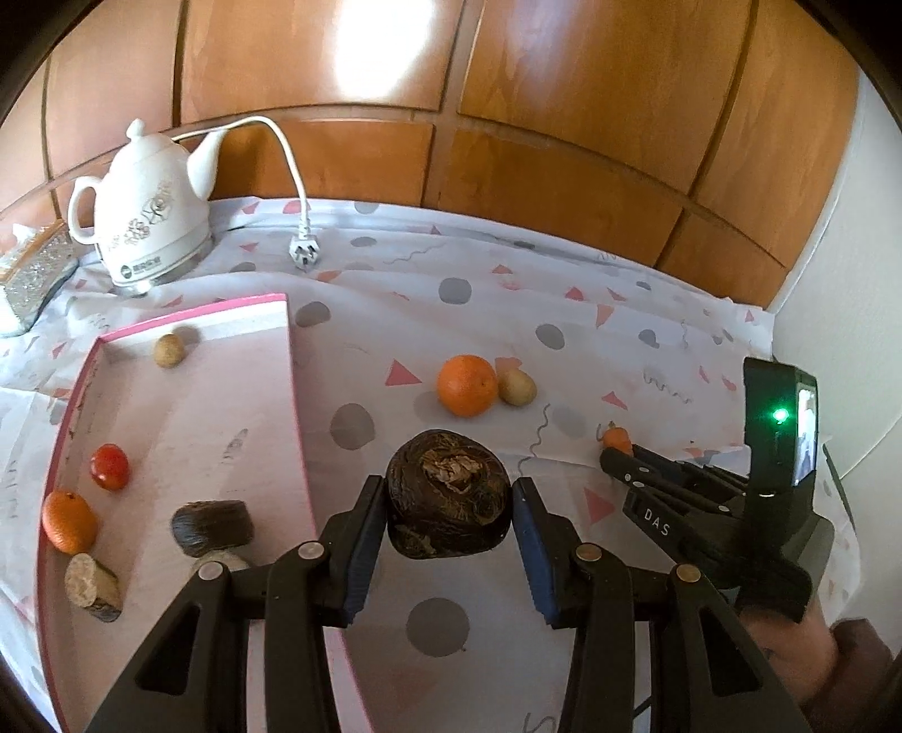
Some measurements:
- What would you say the width of the dark brown round fruit @ (449, 494) is, in centimeters?
- about 4.0 centimetres
- How much distance separates the camera from the pink-rimmed tray, in centimeters?
- about 20.7 centimetres
- So how far away from us is the dark brown round fruit @ (449, 494) in this picture, in centimeters?
- about 10.1 centimetres
- Could you estimate how far the small tan fruit @ (169, 350) is from the camera, in centimeters?
- about 19.3 centimetres
